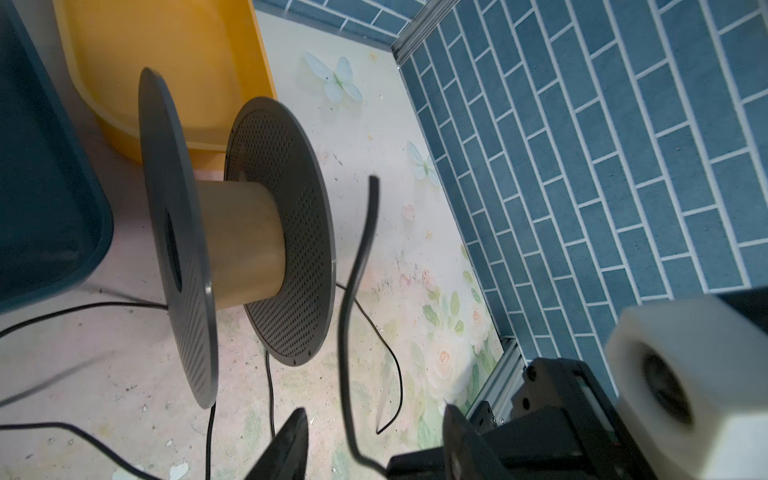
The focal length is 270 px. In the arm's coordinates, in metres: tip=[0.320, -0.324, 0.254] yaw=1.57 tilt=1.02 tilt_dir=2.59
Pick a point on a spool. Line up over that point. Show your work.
Spool: pixel (244, 232)
Spot straight below the gripper: (211, 386)
Offset right in the image ≈ -0.027 m (as if seen from straight overhead; perspective puts the point's pixel right of the landing spot)
Offset up in the image ≈ 0.094 m
Image right, in the arm's axes = (cos(yaw), sin(yaw)) = (cos(1.57), sin(1.57)) = (0.001, 1.000)
Image up, in the arm's axes = (-sin(yaw), cos(yaw)) = (-1.000, 0.001)
Move = offset right × image right + offset up × image up = -0.027 × (0.001, 1.000) + 0.094 × (-1.000, 0.001) = (-0.094, -0.027) m
Target = tip + move = (0.320, -0.324) + (-0.094, -0.027) = (0.226, -0.351) m
Length of the move = √((-0.094)² + (-0.027)²) = 0.098 m
Lined up before moving (within 0.02 m)? 0.098 ≥ 0.02, so no
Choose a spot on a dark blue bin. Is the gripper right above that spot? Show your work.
Dark blue bin: pixel (54, 207)
Spot straight below the gripper: (211, 386)
Offset right in the image ≈ -0.139 m
Offset up in the image ≈ 0.134 m
Image right, in the arm's axes = (cos(yaw), sin(yaw)) = (cos(1.57), sin(1.57)) = (0.001, 1.000)
Image up, in the arm's axes = (-sin(yaw), cos(yaw)) = (-1.000, 0.001)
Move = offset right × image right + offset up × image up = -0.139 × (0.001, 1.000) + 0.134 × (-1.000, 0.001) = (-0.134, -0.139) m
Target = tip + move = (0.320, -0.324) + (-0.134, -0.139) = (0.186, -0.463) m
Length of the move = √((-0.134)² + (-0.139)²) = 0.193 m
Lined up (within 0.02 m)? 0.193 ≥ 0.02, so no
